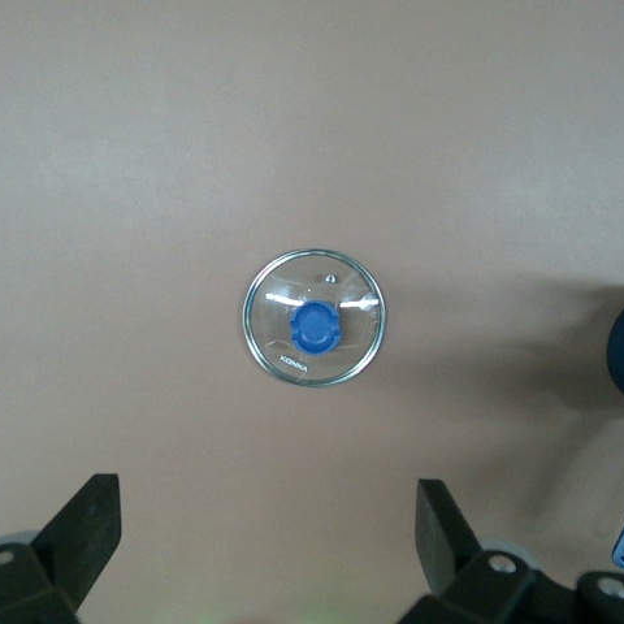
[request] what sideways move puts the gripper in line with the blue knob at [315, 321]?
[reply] right 2.6 cm
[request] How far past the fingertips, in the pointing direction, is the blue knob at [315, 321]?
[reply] roughly 39.7 cm
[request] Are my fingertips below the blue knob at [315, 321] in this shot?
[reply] yes
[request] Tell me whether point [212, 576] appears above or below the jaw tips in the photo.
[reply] below
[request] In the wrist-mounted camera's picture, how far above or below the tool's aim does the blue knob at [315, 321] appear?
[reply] up 2.3 cm
